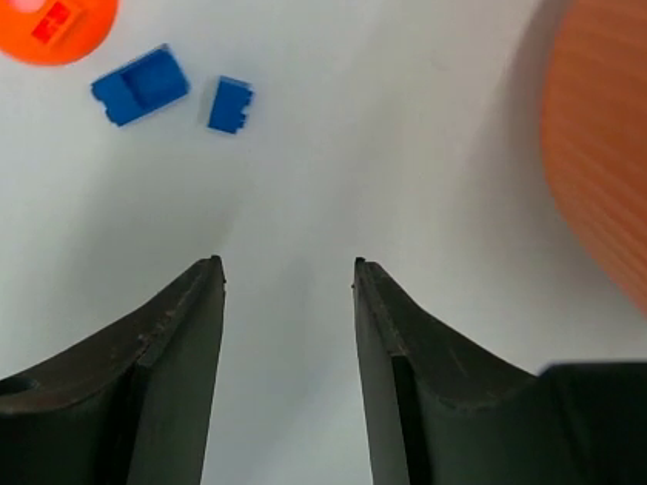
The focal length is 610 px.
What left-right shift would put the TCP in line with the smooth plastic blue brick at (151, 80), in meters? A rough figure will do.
From here, 0.04m left.
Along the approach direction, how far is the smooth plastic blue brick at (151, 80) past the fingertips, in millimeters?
Around 67mm forward.
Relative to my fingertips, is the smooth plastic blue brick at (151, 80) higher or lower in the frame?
In the frame, the smooth plastic blue brick at (151, 80) appears higher than the fingertips.
